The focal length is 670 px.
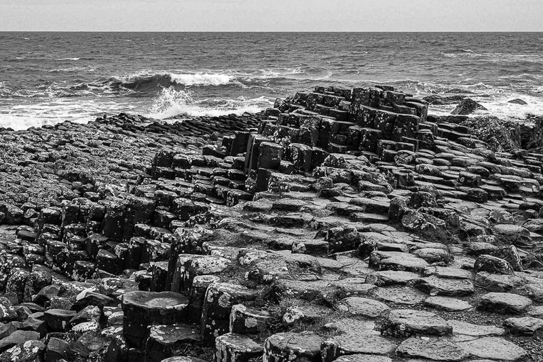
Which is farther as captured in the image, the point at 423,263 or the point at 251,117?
the point at 251,117

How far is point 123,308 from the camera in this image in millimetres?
6730

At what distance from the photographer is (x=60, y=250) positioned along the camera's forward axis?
1173cm

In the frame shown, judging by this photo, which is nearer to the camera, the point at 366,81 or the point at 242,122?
the point at 242,122

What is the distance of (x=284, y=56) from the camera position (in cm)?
7956

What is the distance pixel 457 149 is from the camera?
1312 centimetres

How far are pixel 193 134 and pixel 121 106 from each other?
47.5 feet

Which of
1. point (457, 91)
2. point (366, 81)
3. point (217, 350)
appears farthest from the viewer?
point (366, 81)

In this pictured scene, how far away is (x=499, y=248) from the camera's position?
24.1ft

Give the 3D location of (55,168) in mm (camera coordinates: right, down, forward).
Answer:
(-5660, -321, 17672)

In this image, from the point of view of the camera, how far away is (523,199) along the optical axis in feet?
34.7

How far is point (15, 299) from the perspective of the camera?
10.2 meters

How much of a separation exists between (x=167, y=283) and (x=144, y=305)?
1.29m

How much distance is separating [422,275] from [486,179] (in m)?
5.07

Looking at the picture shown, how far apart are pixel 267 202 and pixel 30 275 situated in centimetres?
415

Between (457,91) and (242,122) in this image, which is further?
(457,91)

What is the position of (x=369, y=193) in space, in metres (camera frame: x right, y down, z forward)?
(1.38, 0.18, 9.47)

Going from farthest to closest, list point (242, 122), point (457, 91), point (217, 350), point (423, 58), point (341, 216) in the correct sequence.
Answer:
point (423, 58), point (457, 91), point (242, 122), point (341, 216), point (217, 350)

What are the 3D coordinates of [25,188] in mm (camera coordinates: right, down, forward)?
(-5671, 172, 15508)

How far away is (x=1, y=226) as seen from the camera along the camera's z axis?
13.3 m

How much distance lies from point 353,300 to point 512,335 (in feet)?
4.37

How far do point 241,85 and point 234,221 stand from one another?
41897 millimetres

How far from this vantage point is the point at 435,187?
1041 cm
